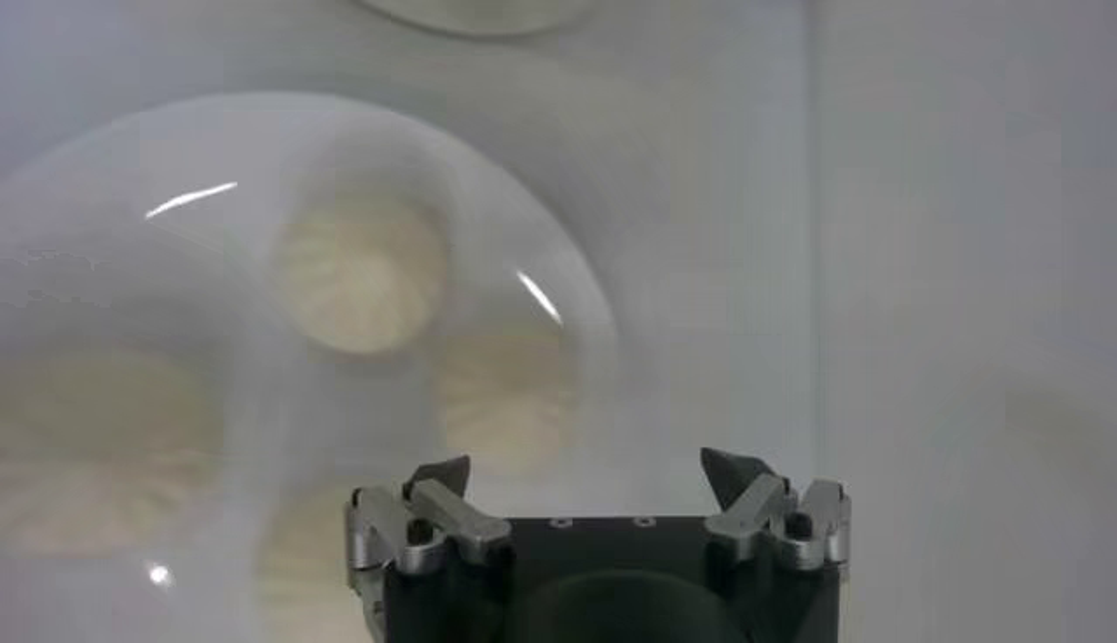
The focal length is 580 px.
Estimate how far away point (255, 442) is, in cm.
26.0
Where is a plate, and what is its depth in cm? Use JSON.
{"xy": [105, 177], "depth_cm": 22.8}
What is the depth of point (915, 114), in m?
0.387
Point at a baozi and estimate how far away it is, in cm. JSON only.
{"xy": [363, 275], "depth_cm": 28.5}
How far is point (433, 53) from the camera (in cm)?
31.5
